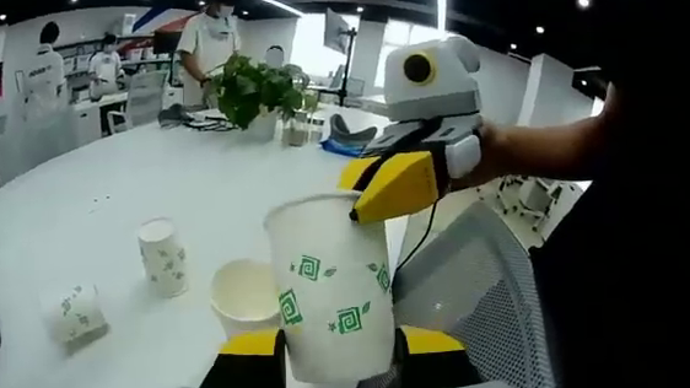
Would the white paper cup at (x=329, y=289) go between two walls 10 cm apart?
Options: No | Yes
Yes
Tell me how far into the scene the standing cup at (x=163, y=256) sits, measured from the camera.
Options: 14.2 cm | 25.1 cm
25.1 cm
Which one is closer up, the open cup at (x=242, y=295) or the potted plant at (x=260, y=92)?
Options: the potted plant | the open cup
the open cup
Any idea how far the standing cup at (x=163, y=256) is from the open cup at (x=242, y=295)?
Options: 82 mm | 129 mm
129 mm
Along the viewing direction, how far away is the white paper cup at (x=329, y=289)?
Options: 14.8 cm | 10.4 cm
10.4 cm
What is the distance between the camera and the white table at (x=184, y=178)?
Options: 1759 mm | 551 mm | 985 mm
551 mm
